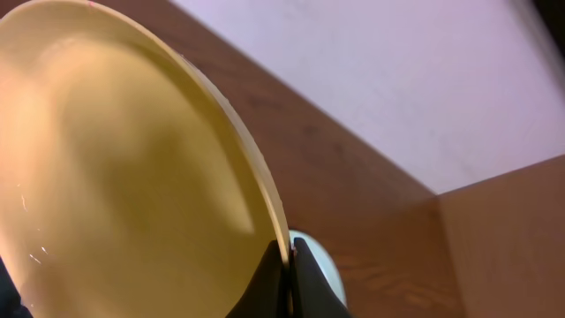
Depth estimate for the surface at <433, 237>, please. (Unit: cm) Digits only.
76.7
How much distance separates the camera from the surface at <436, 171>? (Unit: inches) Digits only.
31.4
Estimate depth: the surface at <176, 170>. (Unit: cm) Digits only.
10.7
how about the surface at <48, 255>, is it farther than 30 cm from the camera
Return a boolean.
False
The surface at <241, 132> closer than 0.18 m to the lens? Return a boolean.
True
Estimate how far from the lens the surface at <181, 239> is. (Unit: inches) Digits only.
4.5
